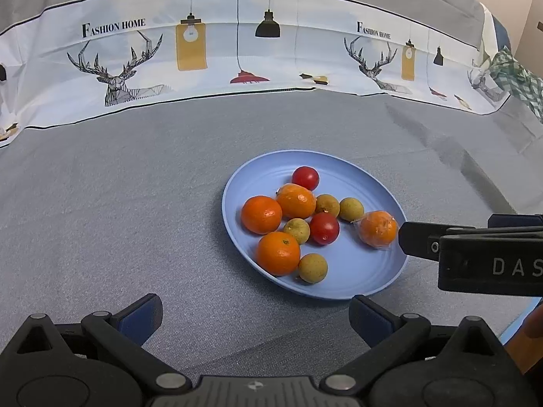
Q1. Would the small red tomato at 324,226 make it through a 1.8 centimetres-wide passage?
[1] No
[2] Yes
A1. [1] No

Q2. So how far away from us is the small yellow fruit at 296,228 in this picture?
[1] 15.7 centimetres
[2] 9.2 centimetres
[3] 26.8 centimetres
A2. [3] 26.8 centimetres

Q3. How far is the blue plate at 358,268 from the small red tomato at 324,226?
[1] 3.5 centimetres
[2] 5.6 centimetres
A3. [2] 5.6 centimetres

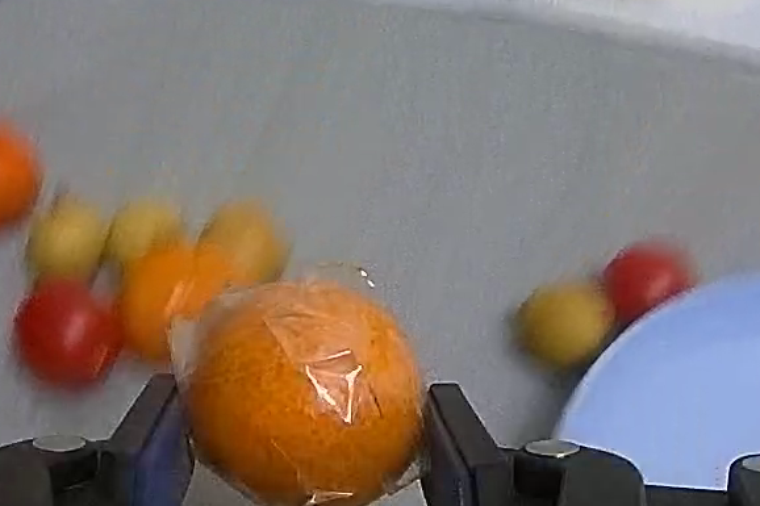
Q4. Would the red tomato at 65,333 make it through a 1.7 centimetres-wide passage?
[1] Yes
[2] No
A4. [2] No

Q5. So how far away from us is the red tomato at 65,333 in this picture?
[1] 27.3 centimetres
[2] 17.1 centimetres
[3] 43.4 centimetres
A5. [1] 27.3 centimetres

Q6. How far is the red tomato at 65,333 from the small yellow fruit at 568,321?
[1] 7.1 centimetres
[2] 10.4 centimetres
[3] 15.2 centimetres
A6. [3] 15.2 centimetres

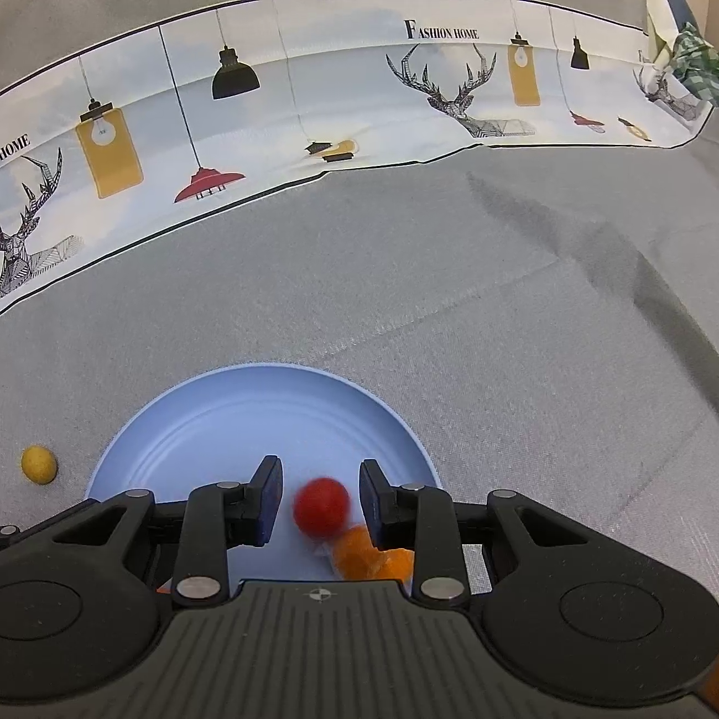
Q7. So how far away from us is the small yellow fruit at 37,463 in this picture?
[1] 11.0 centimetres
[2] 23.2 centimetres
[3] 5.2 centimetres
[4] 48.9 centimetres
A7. [2] 23.2 centimetres

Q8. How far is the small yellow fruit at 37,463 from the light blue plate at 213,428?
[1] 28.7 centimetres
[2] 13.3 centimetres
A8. [2] 13.3 centimetres

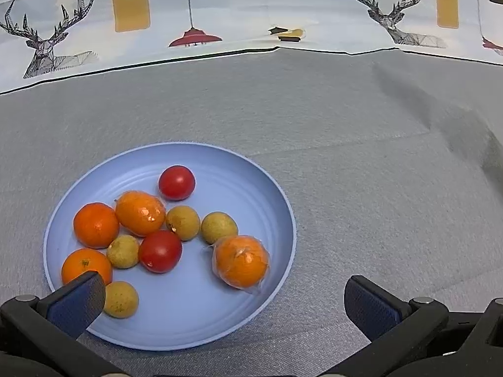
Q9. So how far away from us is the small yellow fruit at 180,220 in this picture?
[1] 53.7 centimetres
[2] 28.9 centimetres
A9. [2] 28.9 centimetres

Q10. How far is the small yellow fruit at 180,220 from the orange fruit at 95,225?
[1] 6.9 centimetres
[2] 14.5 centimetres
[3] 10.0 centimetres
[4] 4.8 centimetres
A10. [1] 6.9 centimetres

